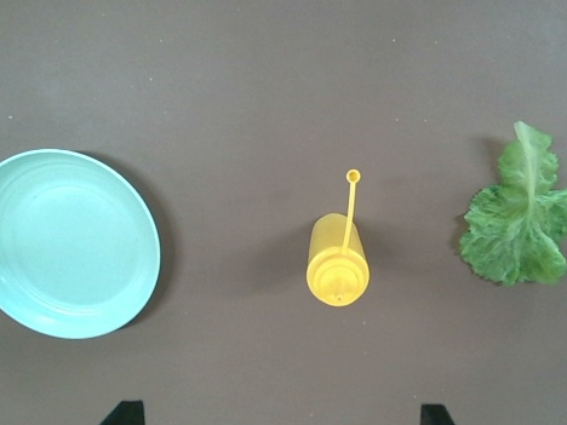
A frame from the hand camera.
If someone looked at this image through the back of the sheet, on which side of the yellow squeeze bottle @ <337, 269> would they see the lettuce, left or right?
left
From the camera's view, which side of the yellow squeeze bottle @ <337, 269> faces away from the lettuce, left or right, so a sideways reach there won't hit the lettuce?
left
